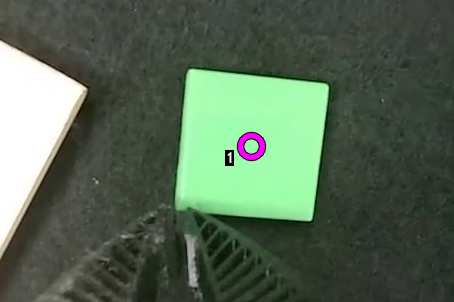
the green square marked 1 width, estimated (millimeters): 37
